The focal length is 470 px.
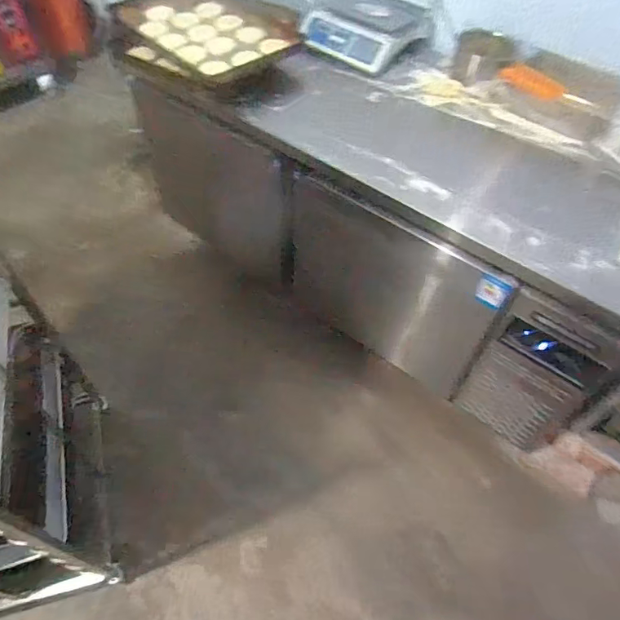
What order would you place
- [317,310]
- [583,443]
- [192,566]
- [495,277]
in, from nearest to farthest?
1. [495,277]
2. [192,566]
3. [583,443]
4. [317,310]

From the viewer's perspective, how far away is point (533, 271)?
1.121 m

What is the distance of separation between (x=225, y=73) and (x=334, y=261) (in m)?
0.716

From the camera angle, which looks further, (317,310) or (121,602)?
(317,310)

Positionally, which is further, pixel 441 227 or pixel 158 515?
pixel 158 515

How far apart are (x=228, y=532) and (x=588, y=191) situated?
151.9cm

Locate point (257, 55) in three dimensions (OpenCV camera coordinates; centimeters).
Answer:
(-16.4, -79.1, 154.2)

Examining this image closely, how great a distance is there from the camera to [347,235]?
1.790 meters

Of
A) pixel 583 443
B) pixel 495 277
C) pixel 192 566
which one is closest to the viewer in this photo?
pixel 495 277

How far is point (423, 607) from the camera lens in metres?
1.314

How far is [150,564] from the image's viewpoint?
1308mm

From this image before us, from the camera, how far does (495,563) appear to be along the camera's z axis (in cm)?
146.8

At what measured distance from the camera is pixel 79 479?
4.543 ft

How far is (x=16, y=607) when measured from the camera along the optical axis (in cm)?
122.3

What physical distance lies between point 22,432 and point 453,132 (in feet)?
5.058

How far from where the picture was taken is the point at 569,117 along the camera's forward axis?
1475mm

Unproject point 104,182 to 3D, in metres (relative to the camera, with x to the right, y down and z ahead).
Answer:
(-1.018, -0.622, 2.384)

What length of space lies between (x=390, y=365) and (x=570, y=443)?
2.187ft

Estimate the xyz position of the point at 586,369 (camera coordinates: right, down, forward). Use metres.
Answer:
(0.684, 0.150, 1.134)

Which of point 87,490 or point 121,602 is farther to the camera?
point 87,490

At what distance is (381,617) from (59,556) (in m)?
0.890

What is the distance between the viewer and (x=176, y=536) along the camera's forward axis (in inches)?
55.23

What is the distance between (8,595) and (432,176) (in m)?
1.846
